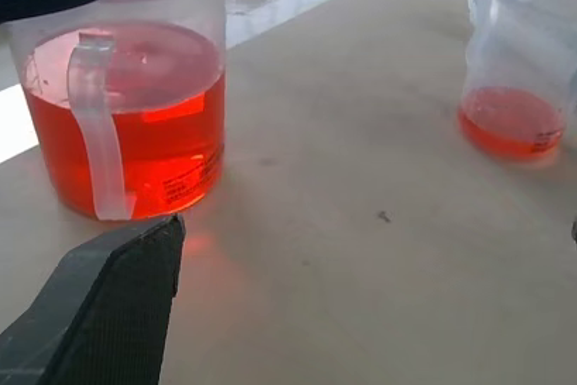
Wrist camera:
[request] Would the red liquid be narrow enough for fingers opened to 0.02 metres?
A. Yes
B. No
[reply] B
[request] What should the robot do to move the red liquid at (508, 121) to where the larger cup at (546, 23) is? Give the distances along the camera's left/right, up/down and forward/back.
A. right: 0.008 metres / down: 0.042 metres / back: 0.031 metres
B. right: 0.008 metres / up: 0.042 metres / back: 0.031 metres
[reply] B
